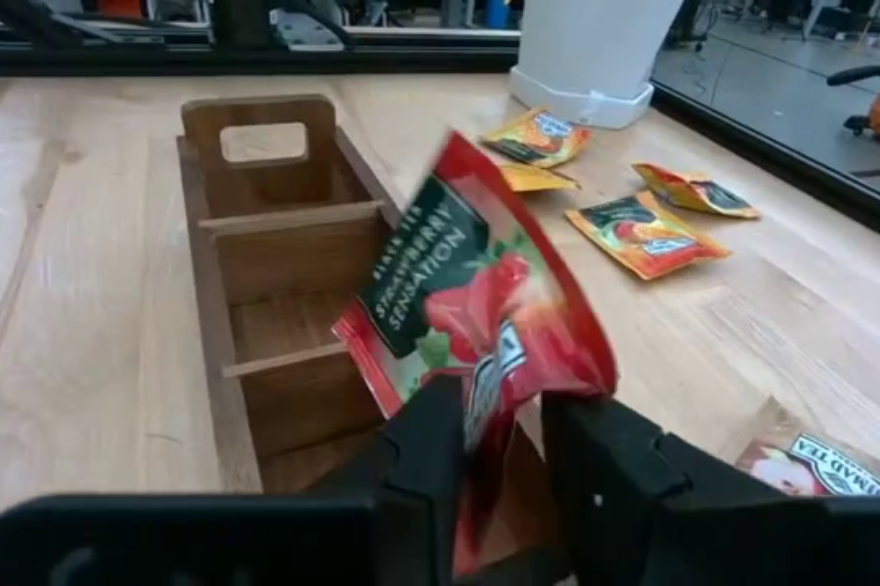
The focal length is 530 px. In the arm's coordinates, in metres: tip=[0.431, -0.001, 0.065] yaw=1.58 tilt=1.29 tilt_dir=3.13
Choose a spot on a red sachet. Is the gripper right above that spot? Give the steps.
Red sachet: pixel (473, 318)
Where the gripper would land: (502, 385)
Offset right in the image ≈ -0.007 m
Offset up in the image ≈ 0.006 m
Image right, in the arm's axes = (cos(yaw), sin(yaw)) = (cos(1.58), sin(1.58)) = (-0.009, 1.000)
Image up, in the arm's axes = (-sin(yaw), cos(yaw)) = (-1.000, -0.009)
Move = offset right × image right + offset up × image up = -0.007 × (-0.009, 1.000) + 0.006 × (-1.000, -0.009) = (-0.006, -0.007) m
Goal = tip + move = (0.431, -0.001) + (-0.006, -0.007) = (0.425, -0.008) m
Distance to move = √((-0.006)² + (-0.007)²) = 0.009 m
Lined up (within 0.02 m)? 0.009 < 0.02, so yes
